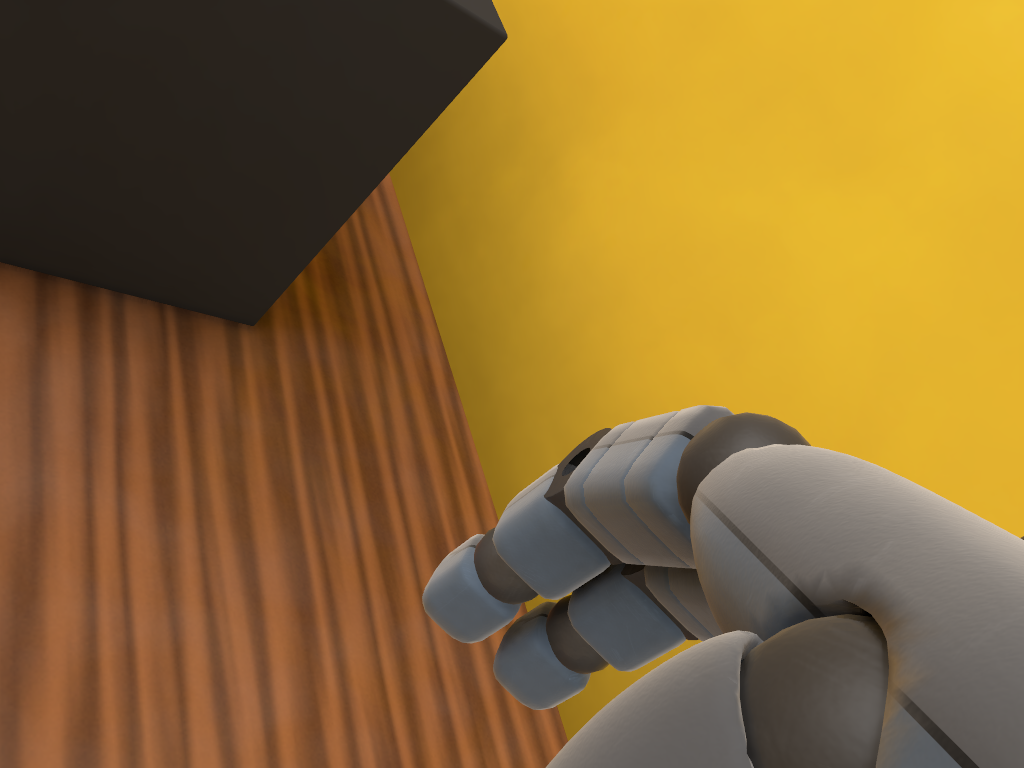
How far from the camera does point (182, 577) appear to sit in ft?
1.391

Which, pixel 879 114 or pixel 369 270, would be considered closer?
pixel 369 270

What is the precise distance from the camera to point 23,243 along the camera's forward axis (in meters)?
0.447

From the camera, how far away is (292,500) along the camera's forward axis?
494mm

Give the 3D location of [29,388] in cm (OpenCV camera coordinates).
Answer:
(-22.0, 0.2, 42.6)

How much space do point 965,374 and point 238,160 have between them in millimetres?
551

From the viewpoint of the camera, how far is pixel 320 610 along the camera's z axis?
1.529ft

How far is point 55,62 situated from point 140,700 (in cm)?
26.0

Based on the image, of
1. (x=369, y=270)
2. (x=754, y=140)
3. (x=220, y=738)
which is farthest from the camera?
(x=754, y=140)

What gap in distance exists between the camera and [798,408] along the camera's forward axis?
0.800 metres

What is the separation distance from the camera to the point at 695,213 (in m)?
0.916

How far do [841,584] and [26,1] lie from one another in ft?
1.253

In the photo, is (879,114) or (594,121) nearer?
(879,114)

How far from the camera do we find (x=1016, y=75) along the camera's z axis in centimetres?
72.3

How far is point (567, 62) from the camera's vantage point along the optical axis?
1086 mm

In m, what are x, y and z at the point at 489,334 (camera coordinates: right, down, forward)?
(-0.026, -0.058, 1.094)

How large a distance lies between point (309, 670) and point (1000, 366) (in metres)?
0.542

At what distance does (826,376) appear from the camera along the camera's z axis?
78.7 centimetres

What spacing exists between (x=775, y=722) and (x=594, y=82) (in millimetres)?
1048

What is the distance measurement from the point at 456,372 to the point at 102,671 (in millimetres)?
765

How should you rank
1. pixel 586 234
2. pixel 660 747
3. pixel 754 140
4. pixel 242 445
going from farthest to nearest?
pixel 586 234, pixel 754 140, pixel 242 445, pixel 660 747

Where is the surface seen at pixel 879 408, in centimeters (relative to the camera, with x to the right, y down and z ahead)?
(29.5, 2.0, 75.0)

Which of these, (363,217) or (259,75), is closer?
(259,75)
